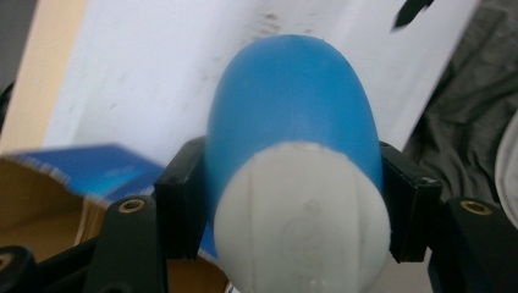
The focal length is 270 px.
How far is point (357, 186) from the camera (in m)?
0.061
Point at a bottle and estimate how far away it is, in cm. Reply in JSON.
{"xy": [293, 115], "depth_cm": 7.2}
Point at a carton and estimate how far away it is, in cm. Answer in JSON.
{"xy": [78, 170], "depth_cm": 27.3}
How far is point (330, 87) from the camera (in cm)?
8.0
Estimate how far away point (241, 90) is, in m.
0.086
